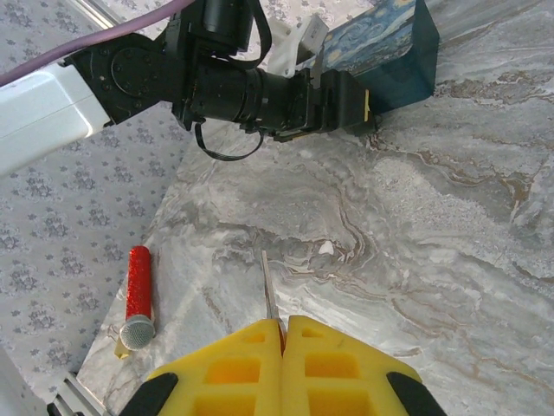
Measured from the camera, pixel x=129, y=165 sits behind pixel x=515, y=165 by 20.2 inches.
Measured from the camera, pixel x=312, y=81 sits behind pixel x=190, y=382 by 11.1 inches.
From the lens, pixel x=343, y=95 is about 13.6 inches away.
In this image, the depth of pixel x=537, y=104 is roughly 12.6 inches.
In camera coordinates, pixel x=473, y=175 has a depth of 12.9 inches.
